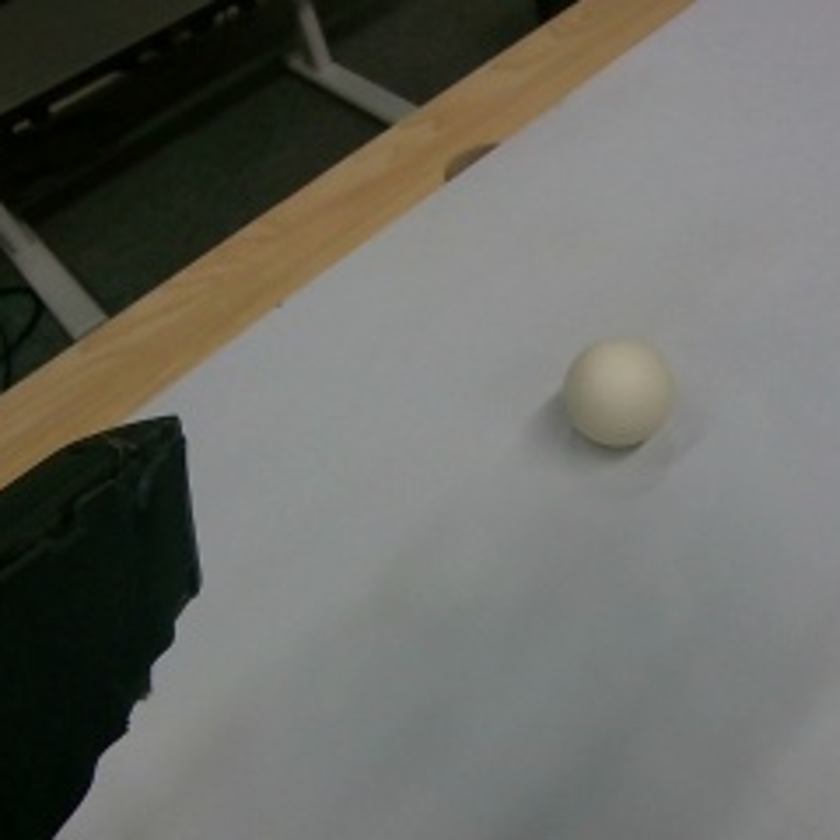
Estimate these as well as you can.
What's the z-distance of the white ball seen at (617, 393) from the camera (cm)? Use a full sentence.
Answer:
The white ball seen at (617, 393) sits 26.6 centimetres from the camera.
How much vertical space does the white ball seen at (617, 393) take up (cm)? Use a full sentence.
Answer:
The white ball seen at (617, 393) rises 3.7 centimetres from the table.
